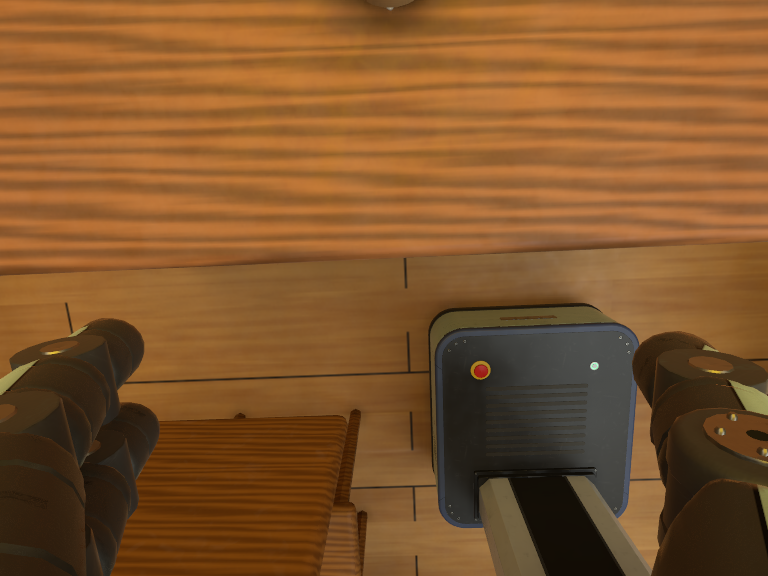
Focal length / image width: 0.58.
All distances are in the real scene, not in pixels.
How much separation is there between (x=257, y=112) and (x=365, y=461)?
1.22m

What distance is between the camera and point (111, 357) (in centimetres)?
12.9

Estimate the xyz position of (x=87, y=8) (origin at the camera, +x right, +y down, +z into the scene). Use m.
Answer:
(-0.288, -0.271, 0.440)

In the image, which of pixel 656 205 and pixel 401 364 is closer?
pixel 656 205

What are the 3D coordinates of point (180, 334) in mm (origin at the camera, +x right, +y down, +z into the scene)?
(-609, 139, 1356)

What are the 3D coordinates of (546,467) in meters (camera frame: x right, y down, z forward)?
(0.408, 0.451, 1.138)

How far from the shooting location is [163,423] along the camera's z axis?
861mm

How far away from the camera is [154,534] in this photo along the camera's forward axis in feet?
1.89

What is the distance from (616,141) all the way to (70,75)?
21.72 inches

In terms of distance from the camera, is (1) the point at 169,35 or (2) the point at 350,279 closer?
(1) the point at 169,35

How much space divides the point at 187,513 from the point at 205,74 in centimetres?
54.9

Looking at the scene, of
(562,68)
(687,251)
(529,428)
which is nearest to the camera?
(562,68)

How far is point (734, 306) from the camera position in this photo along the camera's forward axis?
1305mm

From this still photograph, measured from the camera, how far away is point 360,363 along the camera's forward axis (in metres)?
1.36

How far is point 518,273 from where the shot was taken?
1.30 metres

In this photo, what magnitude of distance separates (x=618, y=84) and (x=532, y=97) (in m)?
0.08

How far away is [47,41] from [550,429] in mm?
1160

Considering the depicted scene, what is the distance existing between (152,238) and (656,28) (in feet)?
1.80

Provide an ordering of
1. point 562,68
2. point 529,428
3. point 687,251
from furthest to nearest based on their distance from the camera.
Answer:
1. point 687,251
2. point 529,428
3. point 562,68

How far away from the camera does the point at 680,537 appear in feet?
0.23

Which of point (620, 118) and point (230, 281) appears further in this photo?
point (230, 281)

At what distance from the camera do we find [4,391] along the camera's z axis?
0.307 feet

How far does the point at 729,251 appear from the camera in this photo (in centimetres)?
127.1
